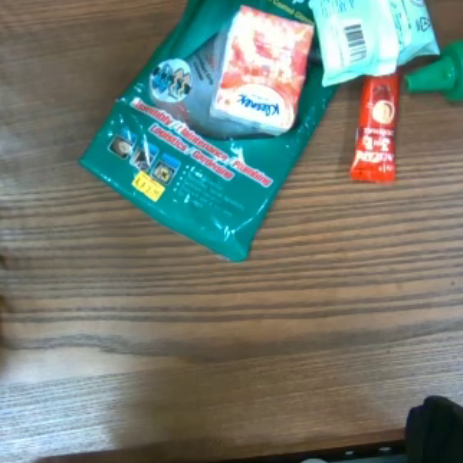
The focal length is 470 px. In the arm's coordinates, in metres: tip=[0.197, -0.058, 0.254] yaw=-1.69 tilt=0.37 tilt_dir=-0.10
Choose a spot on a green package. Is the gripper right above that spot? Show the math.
Green package: pixel (200, 140)
Where the gripper would land: (195, 270)
Error right in the image ~ 0.004 m
Error up in the image ~ 0.095 m
Image right, in the arm's axes = (cos(yaw), sin(yaw)) = (cos(-1.69), sin(-1.69)) = (-0.119, -0.993)
Image up, in the arm's axes = (-sin(yaw), cos(yaw)) = (0.993, -0.119)
Move = error right * image right + error up * image up = 0.004 * (-0.119, -0.993) + 0.095 * (0.993, -0.119) = (0.094, -0.015) m
New position = tip + move = (0.197, -0.058) + (0.094, -0.015) = (0.291, -0.073) m
Length of the move = sqrt(0.094**2 + (-0.015)**2) = 0.095 m
Lined up (within 0.02 m)? 0.095 >= 0.02, so no
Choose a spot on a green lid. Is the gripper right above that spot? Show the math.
Green lid: pixel (453, 75)
Where the gripper would land: (195, 270)
Error right in the image ~ 0.177 m
Error up in the image ~ 0.140 m
Image right, in the arm's axes = (cos(yaw), sin(yaw)) = (cos(-1.69), sin(-1.69)) = (-0.119, -0.993)
Image up, in the arm's axes = (-sin(yaw), cos(yaw)) = (0.993, -0.119)
Move = error right * image right + error up * image up = 0.177 * (-0.119, -0.993) + 0.140 * (0.993, -0.119) = (0.118, -0.192) m
New position = tip + move = (0.197, -0.058) + (0.118, -0.192) = (0.315, -0.250) m
Length of the move = sqrt(0.118**2 + (-0.192)**2) = 0.225 m
Lined up (within 0.02 m)? 0.225 >= 0.02, so no
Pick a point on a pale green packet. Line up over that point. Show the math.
Pale green packet: pixel (376, 33)
Where the gripper would land: (195, 270)
Error right in the image ~ 0.120 m
Error up in the image ~ 0.164 m
Image right, in the arm's axes = (cos(yaw), sin(yaw)) = (cos(-1.69), sin(-1.69)) = (-0.119, -0.993)
Image up, in the arm's axes = (-sin(yaw), cos(yaw)) = (0.993, -0.119)
Move = error right * image right + error up * image up = 0.120 * (-0.119, -0.993) + 0.164 * (0.993, -0.119) = (0.149, -0.139) m
New position = tip + move = (0.197, -0.058) + (0.149, -0.139) = (0.346, -0.197) m
Length of the move = sqrt(0.149**2 + (-0.139)**2) = 0.204 m
Already lined up (within 0.02 m)? 0.204 >= 0.02, so no
